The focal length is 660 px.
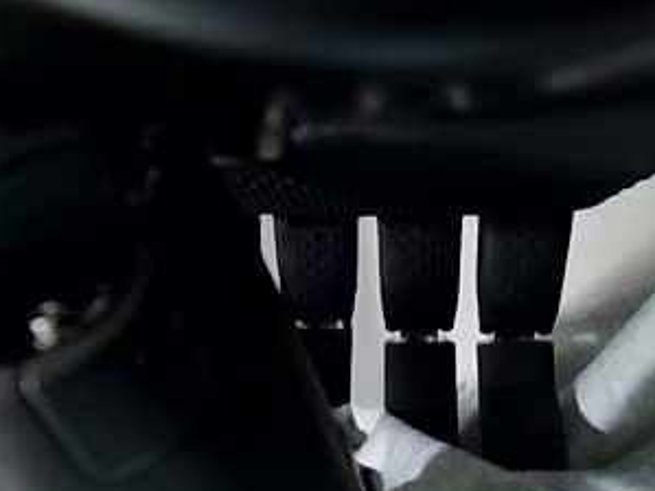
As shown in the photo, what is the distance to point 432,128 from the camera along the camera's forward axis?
6.8 centimetres

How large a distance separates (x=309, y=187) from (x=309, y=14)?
0.099 feet

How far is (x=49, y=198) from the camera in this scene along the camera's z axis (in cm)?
6.2

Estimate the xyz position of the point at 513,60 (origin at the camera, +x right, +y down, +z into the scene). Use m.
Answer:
(0.016, -0.015, 0.060)

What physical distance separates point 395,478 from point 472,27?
3.05 inches

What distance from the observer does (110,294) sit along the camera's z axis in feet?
0.20

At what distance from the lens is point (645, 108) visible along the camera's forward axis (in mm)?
69

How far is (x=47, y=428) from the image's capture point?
61mm

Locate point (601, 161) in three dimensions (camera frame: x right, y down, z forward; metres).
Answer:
(0.031, -0.009, 0.077)

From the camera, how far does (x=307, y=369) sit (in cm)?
7.9

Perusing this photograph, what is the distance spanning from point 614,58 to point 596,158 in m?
0.02

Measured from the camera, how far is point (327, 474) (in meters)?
0.08

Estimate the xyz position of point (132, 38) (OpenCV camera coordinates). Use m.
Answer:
(-0.016, -0.016, 0.057)

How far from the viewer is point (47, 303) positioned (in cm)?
6.5

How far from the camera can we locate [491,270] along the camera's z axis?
124 millimetres
